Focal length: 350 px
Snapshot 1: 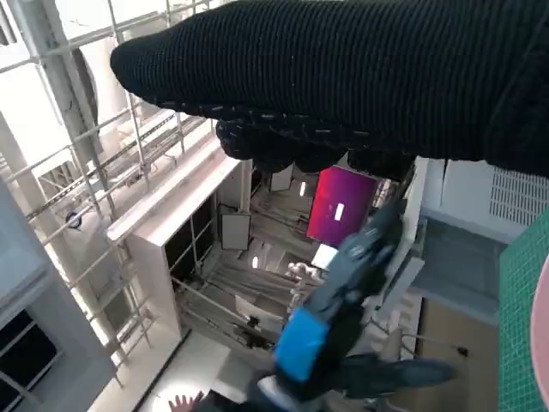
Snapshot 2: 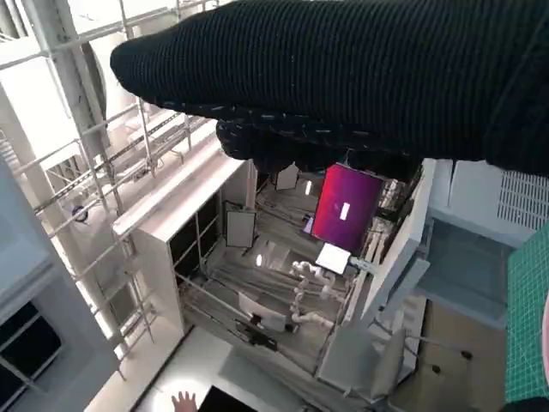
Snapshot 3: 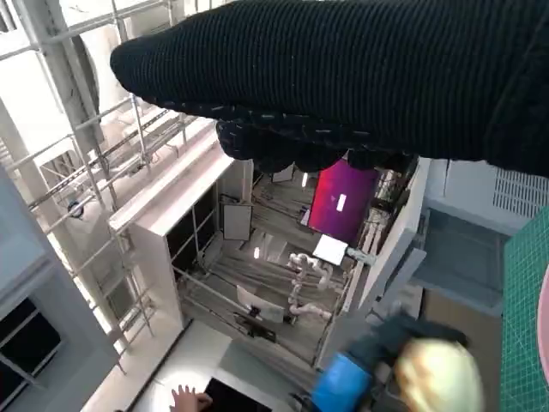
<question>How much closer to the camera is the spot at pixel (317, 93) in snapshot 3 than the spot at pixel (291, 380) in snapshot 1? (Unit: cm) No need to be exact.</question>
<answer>15 cm</answer>
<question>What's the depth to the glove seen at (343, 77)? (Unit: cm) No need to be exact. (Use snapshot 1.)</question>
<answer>7 cm</answer>
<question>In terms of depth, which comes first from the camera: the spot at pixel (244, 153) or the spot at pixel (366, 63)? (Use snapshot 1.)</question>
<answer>The spot at pixel (366, 63)</answer>
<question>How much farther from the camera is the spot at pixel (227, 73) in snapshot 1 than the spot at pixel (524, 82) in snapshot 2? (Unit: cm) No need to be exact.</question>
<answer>3 cm</answer>
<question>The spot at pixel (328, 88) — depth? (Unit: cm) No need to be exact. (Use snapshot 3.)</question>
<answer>7 cm</answer>
